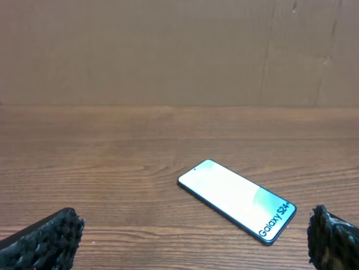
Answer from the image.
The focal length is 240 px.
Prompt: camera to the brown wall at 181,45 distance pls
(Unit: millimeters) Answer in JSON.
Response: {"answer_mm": 556}

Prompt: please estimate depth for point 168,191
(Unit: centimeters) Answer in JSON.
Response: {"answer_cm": 36}

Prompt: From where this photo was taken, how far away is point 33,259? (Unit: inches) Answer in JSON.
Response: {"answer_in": 3}

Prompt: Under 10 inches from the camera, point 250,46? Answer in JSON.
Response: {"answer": false}

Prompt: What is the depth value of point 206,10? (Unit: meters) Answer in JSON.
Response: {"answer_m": 0.52}

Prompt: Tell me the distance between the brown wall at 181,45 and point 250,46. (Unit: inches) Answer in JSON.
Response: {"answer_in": 6}

